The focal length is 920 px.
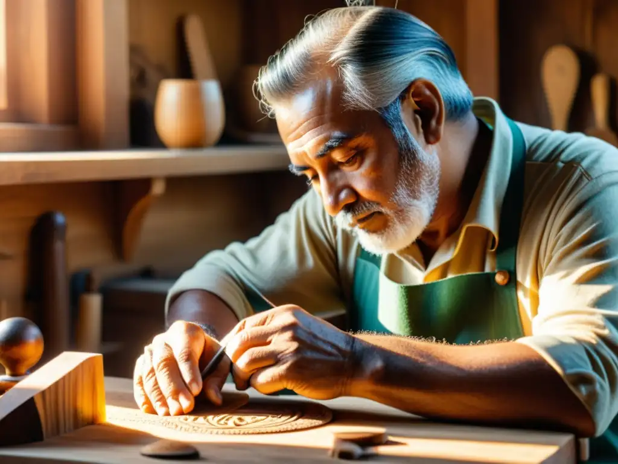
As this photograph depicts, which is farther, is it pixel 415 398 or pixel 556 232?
pixel 556 232

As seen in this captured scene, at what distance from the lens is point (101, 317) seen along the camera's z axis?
8.70ft

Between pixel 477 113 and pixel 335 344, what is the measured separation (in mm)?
897

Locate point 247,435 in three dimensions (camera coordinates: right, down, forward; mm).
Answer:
(-96, 317, 1429)

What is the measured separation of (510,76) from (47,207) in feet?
5.17

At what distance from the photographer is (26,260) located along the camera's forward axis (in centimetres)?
244

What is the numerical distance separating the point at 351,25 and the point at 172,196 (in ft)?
4.18

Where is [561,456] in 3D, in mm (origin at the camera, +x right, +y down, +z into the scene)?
(377, 335, 1373)

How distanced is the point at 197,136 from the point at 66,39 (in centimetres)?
46

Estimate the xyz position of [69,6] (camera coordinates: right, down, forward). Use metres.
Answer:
(-0.68, -0.64, 2.63)

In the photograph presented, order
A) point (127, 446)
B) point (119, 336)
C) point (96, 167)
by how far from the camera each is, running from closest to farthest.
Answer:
point (127, 446), point (96, 167), point (119, 336)

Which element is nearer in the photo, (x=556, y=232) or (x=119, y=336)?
(x=556, y=232)

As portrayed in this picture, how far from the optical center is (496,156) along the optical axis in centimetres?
201

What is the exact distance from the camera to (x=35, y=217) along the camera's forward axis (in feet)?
8.07

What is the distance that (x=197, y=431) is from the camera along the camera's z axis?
146 centimetres

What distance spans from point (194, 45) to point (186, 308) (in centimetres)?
129

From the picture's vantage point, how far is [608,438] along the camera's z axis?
70.1 inches

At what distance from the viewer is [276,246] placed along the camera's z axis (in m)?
2.39

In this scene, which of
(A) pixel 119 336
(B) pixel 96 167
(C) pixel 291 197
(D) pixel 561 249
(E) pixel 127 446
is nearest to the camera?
(E) pixel 127 446

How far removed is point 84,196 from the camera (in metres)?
2.65

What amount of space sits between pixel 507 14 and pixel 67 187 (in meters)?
1.56

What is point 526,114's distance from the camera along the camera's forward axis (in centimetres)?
308

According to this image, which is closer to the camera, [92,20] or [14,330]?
[14,330]
